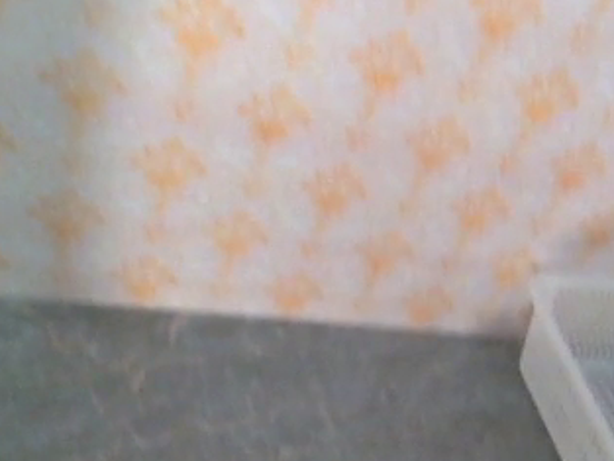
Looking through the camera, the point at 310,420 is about 67.3 cm away.
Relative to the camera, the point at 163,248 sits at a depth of 67.6 cm.
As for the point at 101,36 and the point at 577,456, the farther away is the point at 577,456.
